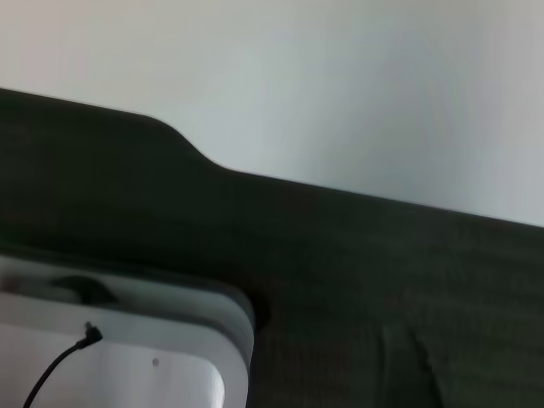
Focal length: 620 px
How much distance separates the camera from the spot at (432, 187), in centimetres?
42.2 cm
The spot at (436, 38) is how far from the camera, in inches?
16.3 in
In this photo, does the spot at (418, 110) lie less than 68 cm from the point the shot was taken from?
yes
